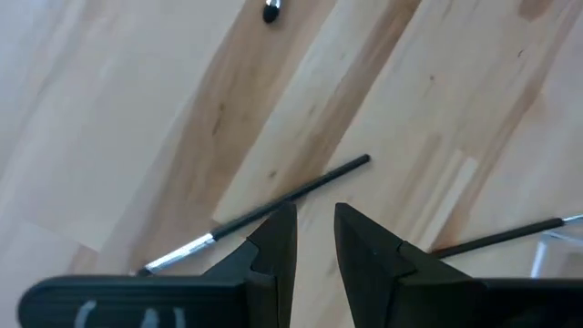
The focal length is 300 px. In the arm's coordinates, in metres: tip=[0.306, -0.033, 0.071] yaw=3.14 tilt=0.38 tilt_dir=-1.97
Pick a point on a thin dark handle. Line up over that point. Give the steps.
Thin dark handle: at (294, 195)
Going straight down, the gripper lands at: (293, 198)
Error right in the picture: about 0.000 m
Error up in the picture: about 0.002 m
Picture right, in the arm's axes = (cos(yaw), sin(yaw)) = (cos(3.14), sin(3.14)) = (-1.000, 0.002)
Picture up, in the arm's axes = (-sin(yaw), cos(yaw)) = (-0.002, -1.000)
Move = error right * picture right + error up * picture up = 0.000 * (-1.000, 0.002) + 0.002 * (-0.002, -1.000) = (0.000, -0.002) m
Goal = tip + move = (0.306, -0.033) + (0.000, -0.002) = (0.306, -0.035) m
Length of the move = sqrt(0.000^2 + (-0.002)^2) = 0.002 m
Lined up already (within 0.02 m)? 0.002 < 0.02, so yes
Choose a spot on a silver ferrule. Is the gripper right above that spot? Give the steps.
Silver ferrule: at (199, 244)
Going straight down, the gripper lands at: (293, 198)
Error right in the picture: about -0.056 m
Error up in the picture: about -0.026 m
Picture right, in the arm's axes = (cos(yaw), sin(yaw)) = (cos(3.14), sin(3.14)) = (-1.000, 0.002)
Picture up, in the arm's axes = (-sin(yaw), cos(yaw)) = (-0.002, -1.000)
Move = error right * picture right + error up * picture up = -0.056 * (-1.000, 0.002) + (-0.026) * (-0.002, -1.000) = (0.056, 0.026) m
Goal = tip + move = (0.306, -0.033) + (0.056, 0.026) = (0.362, -0.007) m
Length of the move = sqrt(0.056^2 + 0.026^2) = 0.062 m
Lined up (within 0.02 m)? 0.062 >= 0.02, so no
